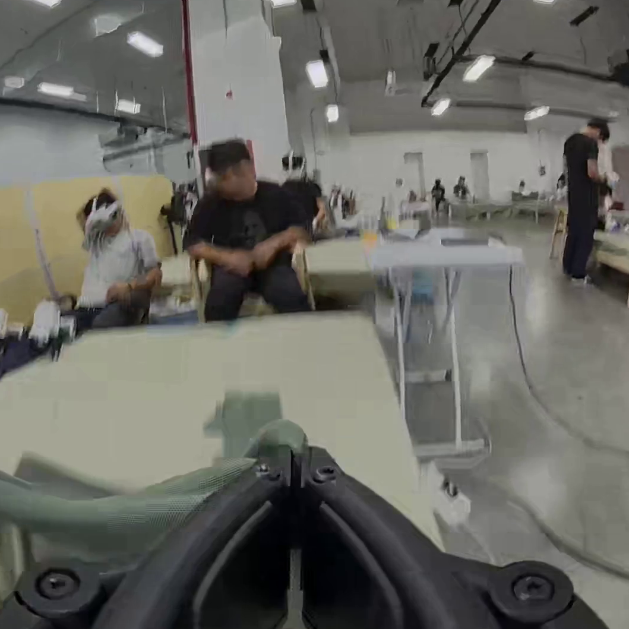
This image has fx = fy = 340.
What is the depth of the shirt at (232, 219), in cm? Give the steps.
True size ≈ 52.8 cm
Endpoints: (186, 231), (297, 204)
Size in the image = sqrt((297 - 186)^2 + (231 - 204)^2) = 114 px
Distance from the camera = focal length * true size / size in the image = 340 * 52.8 / 114 = 157.5 cm
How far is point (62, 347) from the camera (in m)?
1.019
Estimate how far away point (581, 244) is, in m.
2.437
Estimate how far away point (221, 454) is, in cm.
49.5
